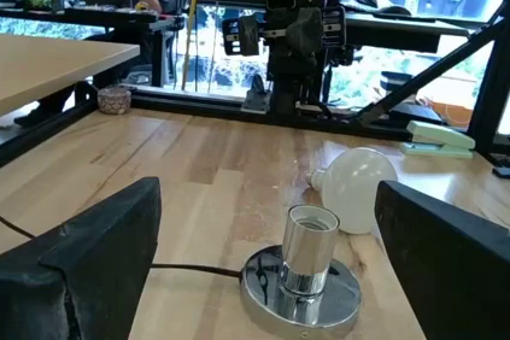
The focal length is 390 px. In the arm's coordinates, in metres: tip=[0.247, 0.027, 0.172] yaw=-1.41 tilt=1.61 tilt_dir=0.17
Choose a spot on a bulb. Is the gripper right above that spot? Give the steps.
Bulb: at (345, 182)
Going straight down, the gripper lands: below the picture
Offset right in the picture ≈ 0.142 m
Offset up in the picture ≈ 0.318 m
Picture right, in the arm's axes = (cos(yaw), sin(yaw)) = (cos(-1.41), sin(-1.41)) = (0.160, -0.987)
Picture up, in the arm's axes = (-sin(yaw), cos(yaw)) = (0.987, 0.160)
Move = offset right × picture right + offset up × picture up = 0.142 × (0.160, -0.987) + 0.318 × (0.987, 0.160) = (0.337, -0.089) m
Goal = tip + move = (0.247, 0.027) + (0.337, -0.089) = (0.584, -0.062) m
Distance to move = √(0.337² + (-0.089)²) = 0.349 m
Lined up (within 0.02 m)? 0.349 ≥ 0.02, so no
